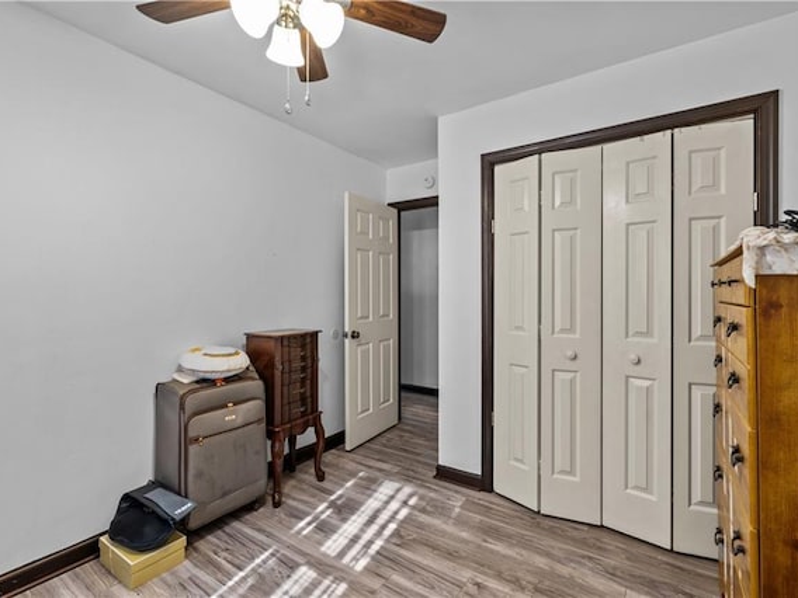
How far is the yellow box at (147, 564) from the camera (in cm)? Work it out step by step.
Edges: (99, 560), (185, 558)
Actual size ~ 39.0 cm
Apparent size = sqrt((185 - 99)**2 + (560 - 558)**2) = 86 px
Focal length ~ 390 px
Distance from the camera = focal length * actual size / apparent size = 390 * 39.0 / 86 = 176.9 cm
